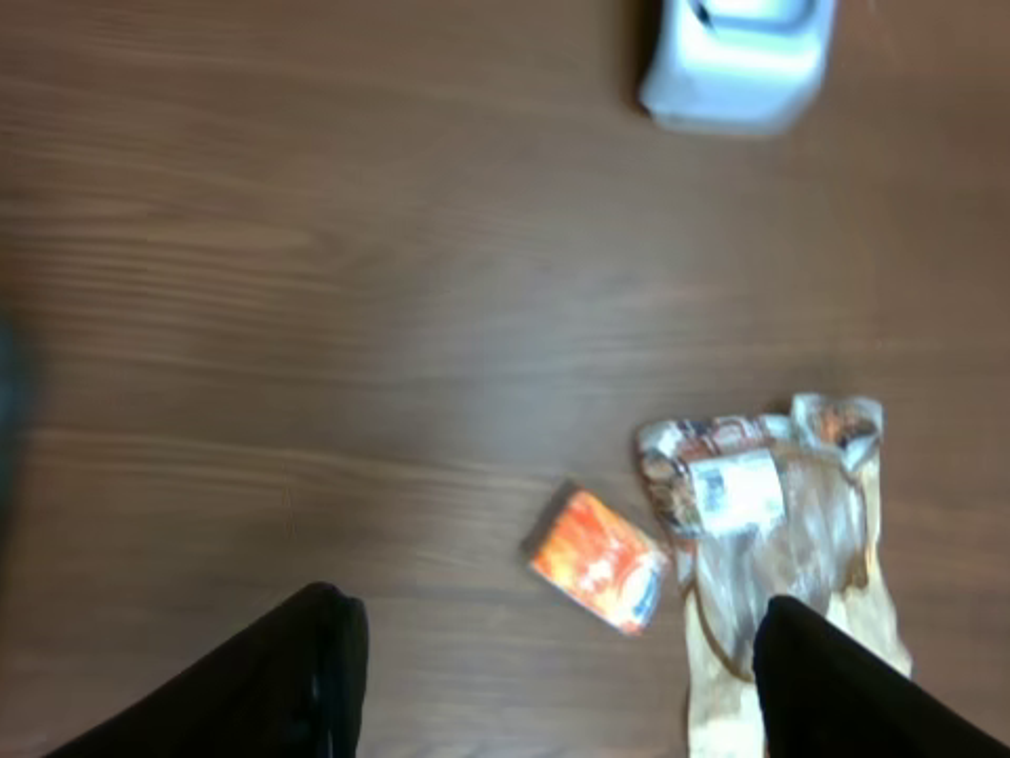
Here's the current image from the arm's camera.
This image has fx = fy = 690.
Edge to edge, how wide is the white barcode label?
4.9 centimeters

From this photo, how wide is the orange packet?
5.2 centimeters

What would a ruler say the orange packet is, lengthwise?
7.9 centimeters

